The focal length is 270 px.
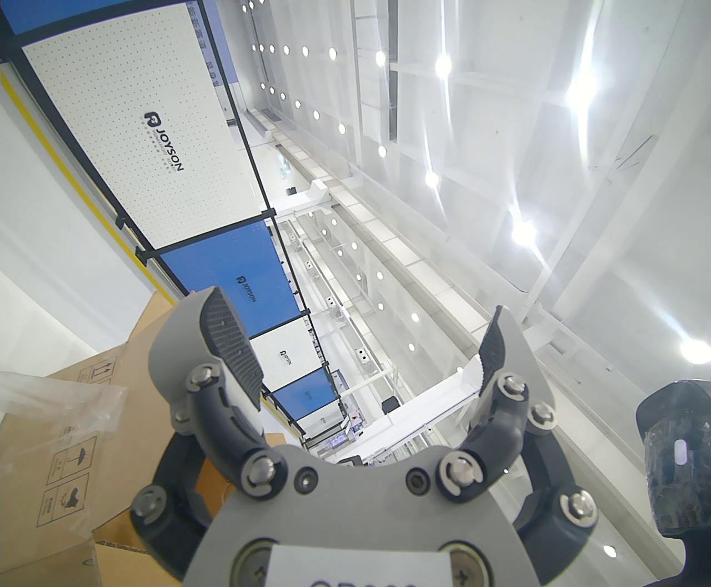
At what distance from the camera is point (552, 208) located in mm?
5281

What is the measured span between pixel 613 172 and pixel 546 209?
1331 millimetres

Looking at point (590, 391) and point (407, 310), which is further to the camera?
point (407, 310)

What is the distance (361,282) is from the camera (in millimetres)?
10505

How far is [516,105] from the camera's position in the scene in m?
4.904

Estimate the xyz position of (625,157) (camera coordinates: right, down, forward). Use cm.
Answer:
(426.9, -222.3, 394.0)

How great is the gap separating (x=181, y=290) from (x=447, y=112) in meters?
6.835

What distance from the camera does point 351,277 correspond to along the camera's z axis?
419.56 inches

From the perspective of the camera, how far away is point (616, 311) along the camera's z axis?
477.6 centimetres

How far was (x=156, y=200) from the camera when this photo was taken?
1.992 meters

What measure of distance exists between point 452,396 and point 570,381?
108.96 inches

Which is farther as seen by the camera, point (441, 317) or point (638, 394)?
point (441, 317)

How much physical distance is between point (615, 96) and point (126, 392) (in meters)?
6.143

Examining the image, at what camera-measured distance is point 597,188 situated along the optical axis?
441.0cm

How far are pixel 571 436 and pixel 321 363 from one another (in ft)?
18.173

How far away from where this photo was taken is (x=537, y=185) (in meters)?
5.317

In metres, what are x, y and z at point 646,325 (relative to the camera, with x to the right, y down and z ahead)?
(5.017, 0.557, 4.331)

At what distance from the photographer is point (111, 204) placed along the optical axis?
1.862 meters

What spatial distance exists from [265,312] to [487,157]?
5858mm

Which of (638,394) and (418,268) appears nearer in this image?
(638,394)

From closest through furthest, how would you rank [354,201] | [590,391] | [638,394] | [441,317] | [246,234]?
[246,234]
[638,394]
[590,391]
[441,317]
[354,201]

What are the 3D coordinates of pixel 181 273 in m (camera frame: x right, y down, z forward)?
(-1.710, -0.197, 2.442)

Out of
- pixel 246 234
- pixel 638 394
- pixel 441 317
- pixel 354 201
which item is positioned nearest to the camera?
pixel 246 234
